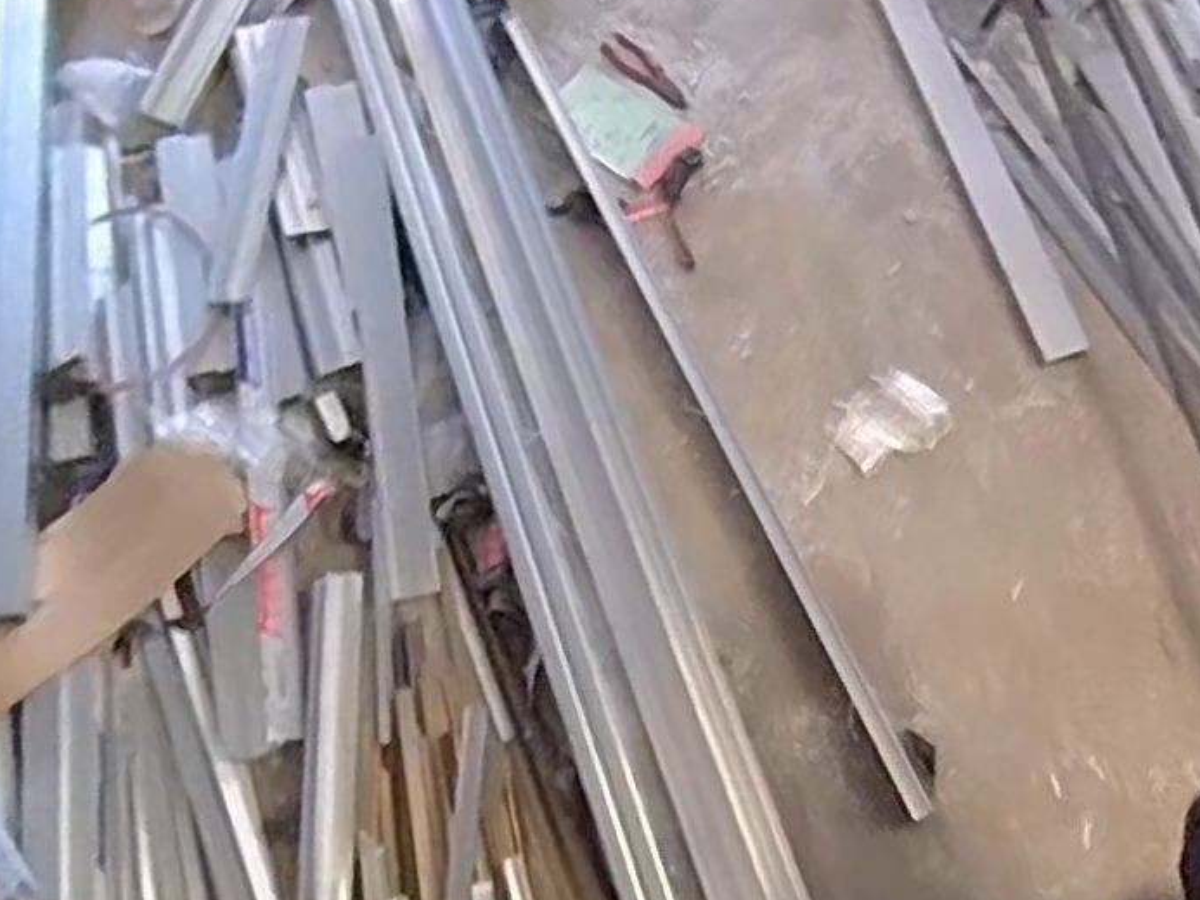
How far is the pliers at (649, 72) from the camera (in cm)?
165.9
